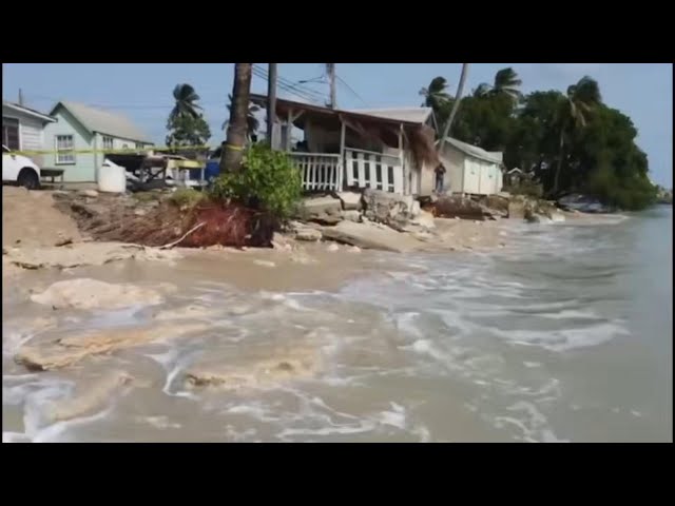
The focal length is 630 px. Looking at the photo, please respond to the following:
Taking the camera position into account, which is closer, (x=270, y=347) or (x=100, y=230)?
(x=270, y=347)

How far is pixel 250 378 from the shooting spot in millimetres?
4664

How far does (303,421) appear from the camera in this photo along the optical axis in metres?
4.09

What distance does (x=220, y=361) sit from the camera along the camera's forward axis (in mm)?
5055

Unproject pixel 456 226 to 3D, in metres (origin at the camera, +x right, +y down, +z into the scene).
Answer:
(3.67, -0.83, 19.61)

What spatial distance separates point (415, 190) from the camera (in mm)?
22500

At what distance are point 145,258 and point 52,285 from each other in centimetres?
232

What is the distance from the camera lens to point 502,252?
14461 millimetres

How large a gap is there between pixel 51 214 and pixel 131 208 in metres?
1.27

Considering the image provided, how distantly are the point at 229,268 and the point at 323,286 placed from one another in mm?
1581

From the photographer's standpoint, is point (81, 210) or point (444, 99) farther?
point (444, 99)

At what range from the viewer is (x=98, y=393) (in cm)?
425

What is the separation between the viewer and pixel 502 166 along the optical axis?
41000mm

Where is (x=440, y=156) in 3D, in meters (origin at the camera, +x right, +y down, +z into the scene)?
(5.27, -4.94, 32.47)

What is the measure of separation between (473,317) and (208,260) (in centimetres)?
444

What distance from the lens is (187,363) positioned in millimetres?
5031

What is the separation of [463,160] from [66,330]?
94.6 ft

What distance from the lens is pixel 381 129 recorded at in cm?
1978

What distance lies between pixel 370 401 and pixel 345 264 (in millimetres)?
6700

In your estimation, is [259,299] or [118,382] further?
[259,299]

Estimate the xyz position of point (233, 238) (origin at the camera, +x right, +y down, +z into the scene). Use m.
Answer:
(-1.85, -0.25, 11.28)

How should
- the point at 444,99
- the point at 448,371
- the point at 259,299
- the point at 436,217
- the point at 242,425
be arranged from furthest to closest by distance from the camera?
the point at 444,99
the point at 436,217
the point at 259,299
the point at 448,371
the point at 242,425

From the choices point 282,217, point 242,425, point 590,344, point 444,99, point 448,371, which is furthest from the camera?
point 444,99
